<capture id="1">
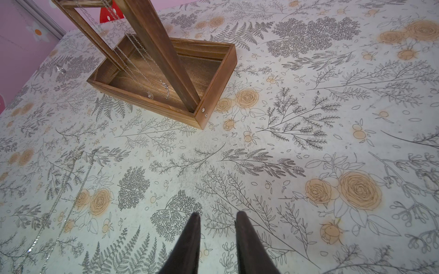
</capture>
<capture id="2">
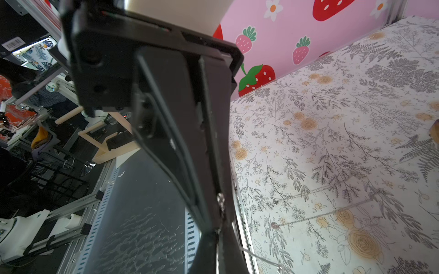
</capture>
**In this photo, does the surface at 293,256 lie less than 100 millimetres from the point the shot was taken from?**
no

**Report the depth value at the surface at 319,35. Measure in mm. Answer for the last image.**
579

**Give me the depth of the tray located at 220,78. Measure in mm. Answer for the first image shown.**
263

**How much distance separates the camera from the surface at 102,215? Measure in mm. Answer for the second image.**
545

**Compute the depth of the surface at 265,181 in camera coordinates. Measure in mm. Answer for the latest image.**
384

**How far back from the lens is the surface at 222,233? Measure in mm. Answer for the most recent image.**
75

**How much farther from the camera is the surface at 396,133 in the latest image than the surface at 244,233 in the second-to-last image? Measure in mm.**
252

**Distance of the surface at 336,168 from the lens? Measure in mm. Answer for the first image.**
189

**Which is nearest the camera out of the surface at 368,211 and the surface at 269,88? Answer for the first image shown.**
surface at 368,211

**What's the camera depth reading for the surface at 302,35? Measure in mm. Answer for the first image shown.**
294

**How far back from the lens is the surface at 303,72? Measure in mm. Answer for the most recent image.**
564

